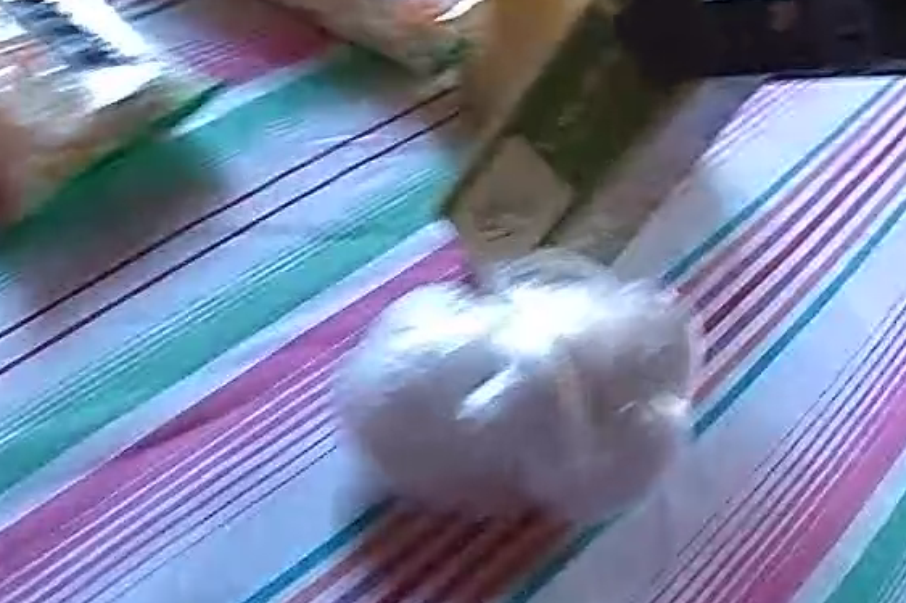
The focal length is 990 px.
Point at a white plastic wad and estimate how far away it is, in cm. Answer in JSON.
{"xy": [518, 394], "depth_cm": 16.7}
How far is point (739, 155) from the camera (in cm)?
25.7
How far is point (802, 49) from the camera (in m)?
0.14
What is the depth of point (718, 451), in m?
0.20
